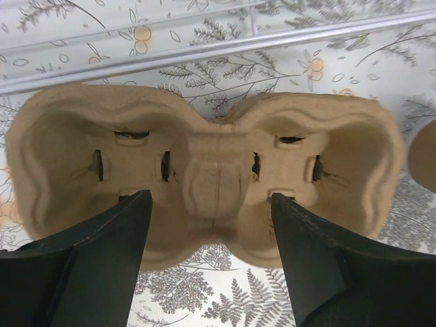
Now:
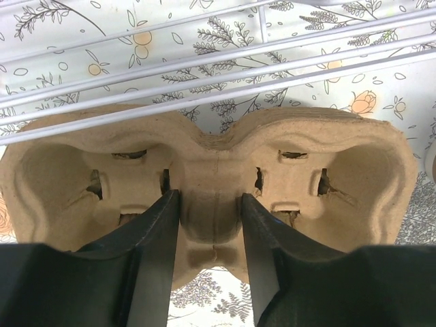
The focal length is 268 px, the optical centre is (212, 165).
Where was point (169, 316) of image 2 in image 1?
[157, 323]
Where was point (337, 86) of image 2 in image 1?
[319, 84]
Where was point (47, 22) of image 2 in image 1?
[51, 16]
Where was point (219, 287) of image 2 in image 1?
[210, 289]
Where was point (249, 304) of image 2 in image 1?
[241, 306]
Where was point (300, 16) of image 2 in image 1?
[285, 21]
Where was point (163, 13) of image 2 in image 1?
[162, 13]
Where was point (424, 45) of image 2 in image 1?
[391, 51]
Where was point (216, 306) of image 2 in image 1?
[207, 310]
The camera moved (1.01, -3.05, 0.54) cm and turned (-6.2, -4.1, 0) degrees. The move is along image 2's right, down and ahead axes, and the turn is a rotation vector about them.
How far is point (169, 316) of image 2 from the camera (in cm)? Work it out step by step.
Match in image 1: (157, 323)
Lens distortion: small
Corrected for the turn = (157, 323) rotated by (6.2, 4.1, 0) degrees = (179, 285)
Shift in y = 285 - 316 = -31 px
Pixels from centre = 285 - 165 = 120 px
Depth = (focal length * move down - pixels from centre * move ahead) / shift = (268 * (-3.05) - 120 * 0.54) / (-31) = (-817.4 - 64.8) / (-31) = -882.2 / (-31) = 28.5 cm
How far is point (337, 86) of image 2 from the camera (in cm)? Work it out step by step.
Match in image 1: (319, 84)
Lens distortion: small
Corrected for the turn = (319, 84) rotated by (6.2, 4.1, 0) degrees = (347, 48)
Shift in y = 48 - 86 = -38 px
Pixels from centre = 48 - 165 = -117 px
Depth = (focal length * move down - pixels from centre * move ahead) / shift = (268 * (-3.05) - (-117) * 0.54) / (-38) = (-817.4 - (-63.18)) / (-38) = -754.22 / (-38) = 19.8 cm
